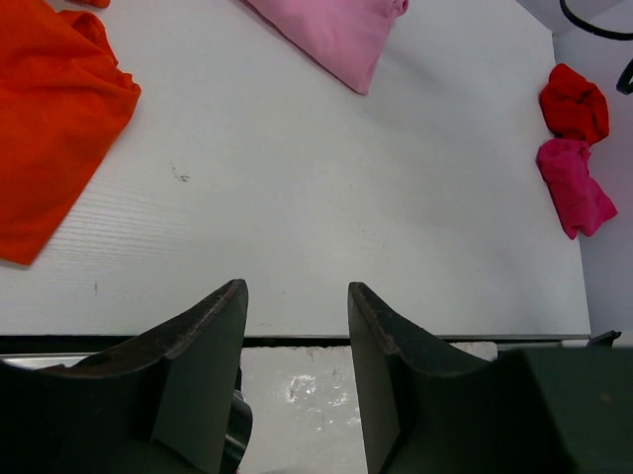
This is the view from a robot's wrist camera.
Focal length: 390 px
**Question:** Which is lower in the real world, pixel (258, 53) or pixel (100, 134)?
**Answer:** pixel (258, 53)

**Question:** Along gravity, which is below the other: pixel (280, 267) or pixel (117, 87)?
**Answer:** pixel (280, 267)

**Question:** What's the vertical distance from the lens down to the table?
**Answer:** 33.7 cm

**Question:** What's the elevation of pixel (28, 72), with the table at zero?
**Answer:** 3.3 cm

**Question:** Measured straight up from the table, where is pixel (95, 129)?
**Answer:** 3.2 cm

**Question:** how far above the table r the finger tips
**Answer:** 20.9 cm

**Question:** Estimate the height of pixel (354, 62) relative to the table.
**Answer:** 2.1 cm

